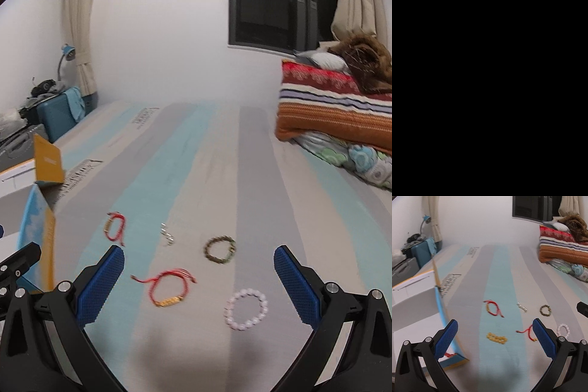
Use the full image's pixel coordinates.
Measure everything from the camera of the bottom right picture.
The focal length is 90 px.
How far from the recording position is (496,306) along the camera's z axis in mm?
363

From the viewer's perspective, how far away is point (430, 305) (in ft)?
0.962

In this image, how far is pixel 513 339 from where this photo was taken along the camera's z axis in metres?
0.257

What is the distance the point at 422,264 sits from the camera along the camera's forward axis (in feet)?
2.629

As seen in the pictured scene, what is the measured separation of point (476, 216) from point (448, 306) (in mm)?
1115

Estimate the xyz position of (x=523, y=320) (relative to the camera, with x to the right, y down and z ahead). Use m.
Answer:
(0.118, 0.096, 0.307)

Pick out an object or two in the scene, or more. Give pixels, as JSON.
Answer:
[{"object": "red bead bracelet", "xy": [449, 354]}, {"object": "yellow bead bracelet", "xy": [496, 338]}, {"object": "open white cardboard box", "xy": [413, 304]}]

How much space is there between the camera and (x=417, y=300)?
0.251 m

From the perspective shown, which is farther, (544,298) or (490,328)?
(544,298)

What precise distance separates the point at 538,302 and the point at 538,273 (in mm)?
336

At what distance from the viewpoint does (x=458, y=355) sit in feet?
0.453

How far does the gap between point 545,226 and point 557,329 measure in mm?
1180

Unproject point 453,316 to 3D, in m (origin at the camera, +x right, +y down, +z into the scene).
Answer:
(-0.137, 0.085, 0.324)

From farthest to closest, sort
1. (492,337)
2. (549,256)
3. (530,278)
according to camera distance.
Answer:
(549,256)
(530,278)
(492,337)

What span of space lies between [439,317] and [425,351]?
30.7 centimetres

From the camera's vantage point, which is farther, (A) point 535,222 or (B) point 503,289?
(A) point 535,222

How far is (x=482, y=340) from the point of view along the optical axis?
25.9 cm

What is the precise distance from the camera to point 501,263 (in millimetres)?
708
